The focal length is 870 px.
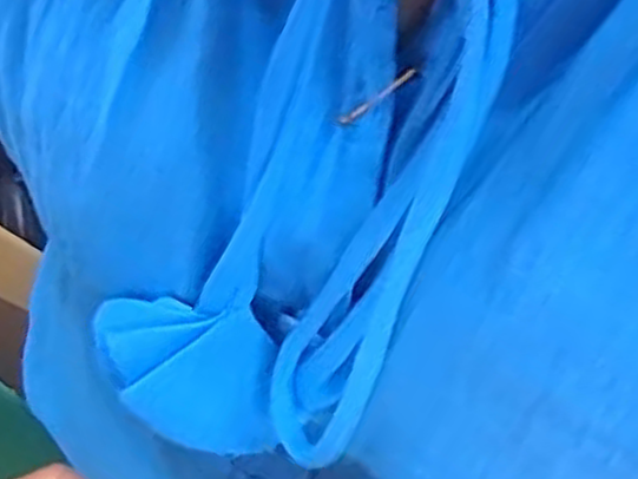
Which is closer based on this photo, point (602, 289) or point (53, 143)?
point (602, 289)

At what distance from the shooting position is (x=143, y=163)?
0.189 metres

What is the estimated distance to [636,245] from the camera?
6.26 inches

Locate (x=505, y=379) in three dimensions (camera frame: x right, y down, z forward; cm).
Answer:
(3.2, 2.6, 18.2)

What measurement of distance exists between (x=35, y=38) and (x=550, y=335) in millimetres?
120

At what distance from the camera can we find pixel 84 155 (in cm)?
19.5

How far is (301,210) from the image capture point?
0.190 m

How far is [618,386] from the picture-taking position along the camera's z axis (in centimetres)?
17.1

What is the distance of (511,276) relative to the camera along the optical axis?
0.172m

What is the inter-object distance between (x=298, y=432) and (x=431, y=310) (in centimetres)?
4.4

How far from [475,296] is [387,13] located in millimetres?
55

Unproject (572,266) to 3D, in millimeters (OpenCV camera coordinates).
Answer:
(40, 4, 165)

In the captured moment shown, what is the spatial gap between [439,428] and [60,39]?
0.383ft

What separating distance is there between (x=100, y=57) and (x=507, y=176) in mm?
83

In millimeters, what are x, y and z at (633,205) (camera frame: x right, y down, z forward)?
(47, -6, 158)

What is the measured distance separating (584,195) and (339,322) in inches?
2.31

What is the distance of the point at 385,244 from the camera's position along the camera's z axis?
18.4 centimetres

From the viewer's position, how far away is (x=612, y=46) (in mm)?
156

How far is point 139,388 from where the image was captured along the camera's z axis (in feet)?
0.686
